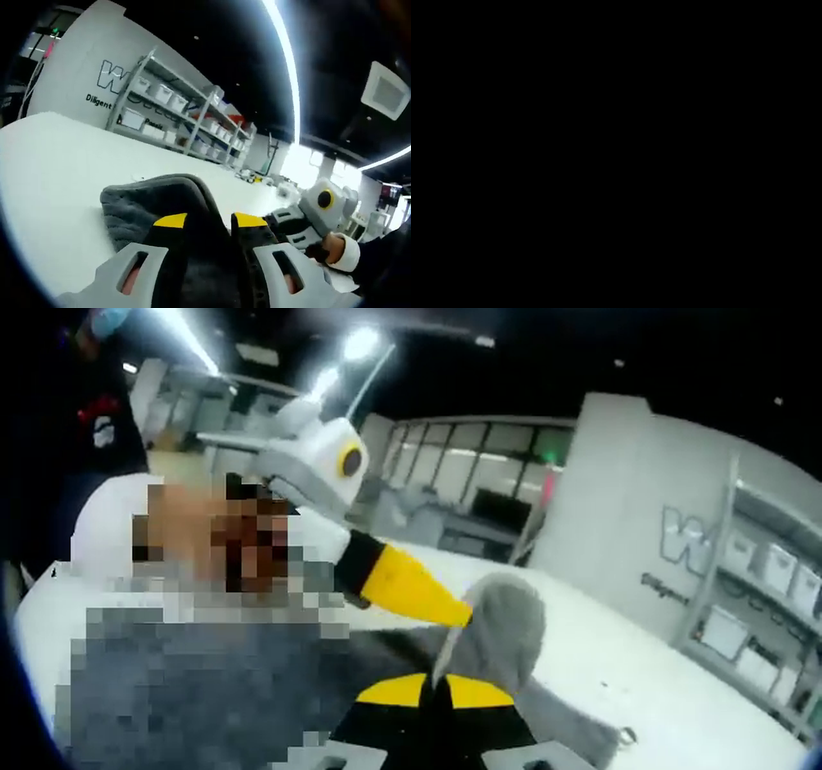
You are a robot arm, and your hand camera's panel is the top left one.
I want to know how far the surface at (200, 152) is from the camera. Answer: 322.0 centimeters
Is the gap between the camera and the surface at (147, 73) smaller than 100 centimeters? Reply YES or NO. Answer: NO
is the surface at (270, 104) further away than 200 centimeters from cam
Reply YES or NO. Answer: YES
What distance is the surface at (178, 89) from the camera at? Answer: 261.0 centimeters
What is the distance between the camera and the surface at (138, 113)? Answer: 194.3 centimeters
